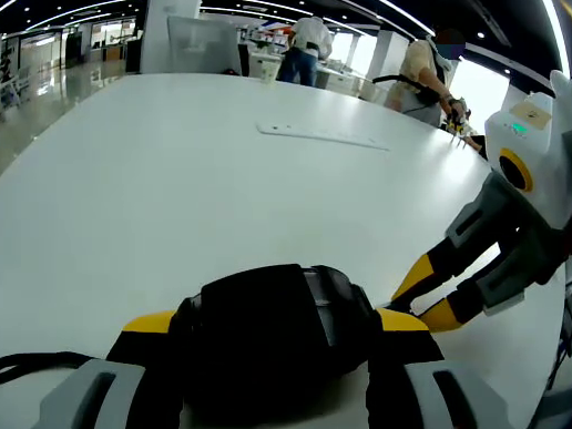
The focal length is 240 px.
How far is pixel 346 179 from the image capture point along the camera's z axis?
0.334m

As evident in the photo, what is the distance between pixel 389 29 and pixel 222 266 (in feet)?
23.308

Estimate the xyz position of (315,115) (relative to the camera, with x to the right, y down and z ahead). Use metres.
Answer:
(0.077, -0.253, 0.563)

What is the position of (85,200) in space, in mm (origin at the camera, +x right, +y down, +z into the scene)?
(-214, -13, 183)

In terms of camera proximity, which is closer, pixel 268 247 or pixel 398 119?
pixel 268 247

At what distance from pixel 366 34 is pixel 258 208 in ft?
23.902

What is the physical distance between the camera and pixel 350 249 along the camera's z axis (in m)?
0.224

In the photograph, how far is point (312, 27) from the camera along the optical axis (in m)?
2.035

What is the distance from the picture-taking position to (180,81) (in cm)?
62.6

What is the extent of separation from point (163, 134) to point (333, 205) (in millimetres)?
278

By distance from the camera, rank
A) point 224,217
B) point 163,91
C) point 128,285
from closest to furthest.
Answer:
point 128,285 < point 224,217 < point 163,91

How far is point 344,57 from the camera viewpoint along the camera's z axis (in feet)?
17.676

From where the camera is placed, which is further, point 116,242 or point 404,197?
point 404,197

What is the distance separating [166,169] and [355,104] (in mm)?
863

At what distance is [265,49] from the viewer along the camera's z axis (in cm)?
391.6

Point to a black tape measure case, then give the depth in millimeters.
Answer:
[266,340], 67 millimeters

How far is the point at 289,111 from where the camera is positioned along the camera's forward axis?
0.539 meters

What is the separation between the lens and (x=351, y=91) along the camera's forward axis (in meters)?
3.691
